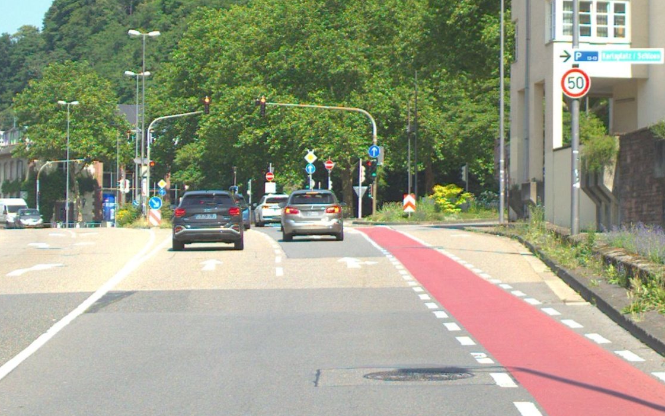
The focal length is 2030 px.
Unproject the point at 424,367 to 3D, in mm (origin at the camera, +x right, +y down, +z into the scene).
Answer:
(737, 1275, 16329)

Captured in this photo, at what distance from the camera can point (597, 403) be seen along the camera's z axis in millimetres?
13871

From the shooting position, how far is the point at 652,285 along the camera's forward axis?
2315 cm

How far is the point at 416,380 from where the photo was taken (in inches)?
600

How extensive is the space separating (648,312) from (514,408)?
286 inches

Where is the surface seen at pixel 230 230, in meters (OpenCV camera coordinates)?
(-2.51, 0.55, 49.76)

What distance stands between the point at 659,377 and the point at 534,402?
2.03 metres

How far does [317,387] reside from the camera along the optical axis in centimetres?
1493

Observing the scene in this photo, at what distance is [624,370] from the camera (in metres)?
16.0

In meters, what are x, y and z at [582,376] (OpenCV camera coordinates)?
(1.92, 1.28, 15.64)

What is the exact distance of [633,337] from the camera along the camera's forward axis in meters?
19.2

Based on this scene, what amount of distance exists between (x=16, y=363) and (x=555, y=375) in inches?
188

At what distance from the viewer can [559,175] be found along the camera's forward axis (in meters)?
74.7

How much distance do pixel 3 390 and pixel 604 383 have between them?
4492 mm

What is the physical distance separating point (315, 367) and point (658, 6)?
5747 cm

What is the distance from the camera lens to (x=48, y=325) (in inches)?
881

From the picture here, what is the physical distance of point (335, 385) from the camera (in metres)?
15.1

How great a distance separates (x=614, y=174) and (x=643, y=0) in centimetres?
1200
